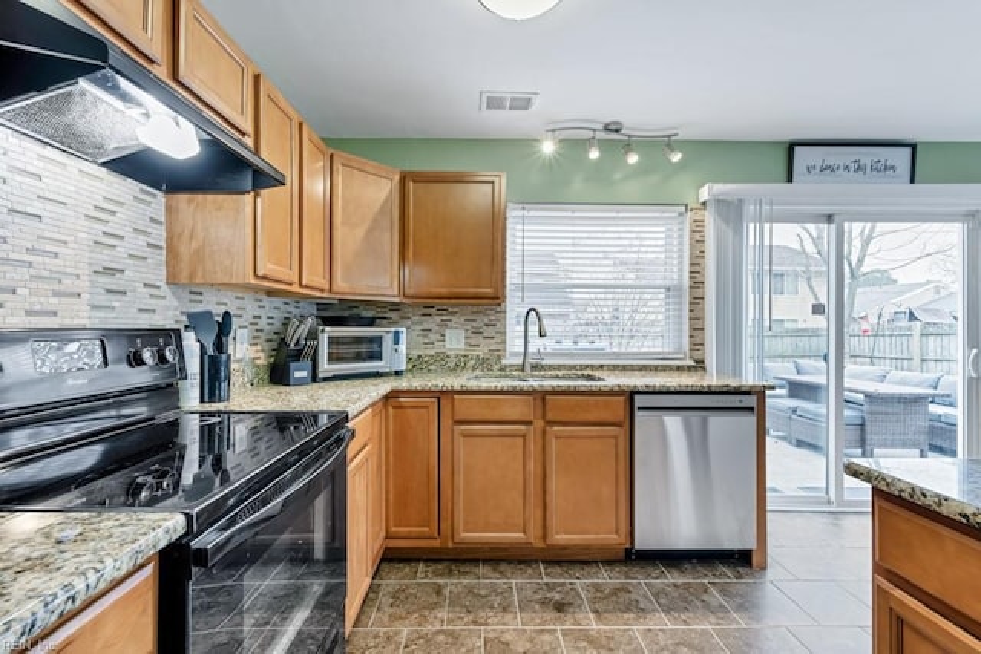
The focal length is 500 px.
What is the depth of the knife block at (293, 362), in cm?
244.5
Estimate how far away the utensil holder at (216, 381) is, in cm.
185.6
